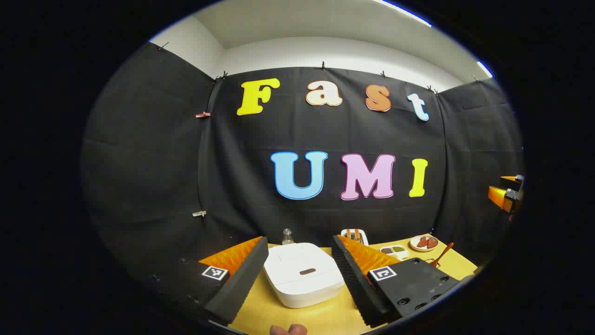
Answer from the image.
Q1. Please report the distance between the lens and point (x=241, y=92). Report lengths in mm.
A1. 879 mm.

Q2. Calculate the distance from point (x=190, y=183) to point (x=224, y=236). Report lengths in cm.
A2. 46.8 cm.

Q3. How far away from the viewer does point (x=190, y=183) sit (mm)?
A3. 762 mm.

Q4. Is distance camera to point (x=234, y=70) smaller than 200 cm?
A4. Yes.

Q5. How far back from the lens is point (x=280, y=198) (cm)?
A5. 84.9 cm.

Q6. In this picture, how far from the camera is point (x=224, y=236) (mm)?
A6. 859 mm.

